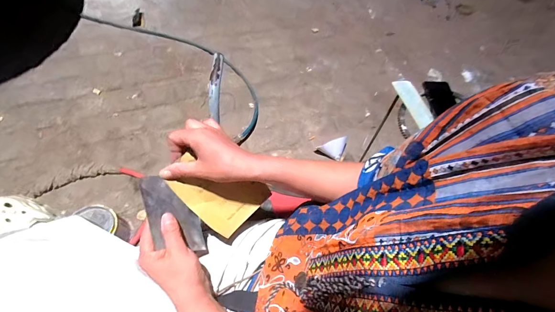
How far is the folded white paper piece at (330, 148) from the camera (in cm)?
107.3
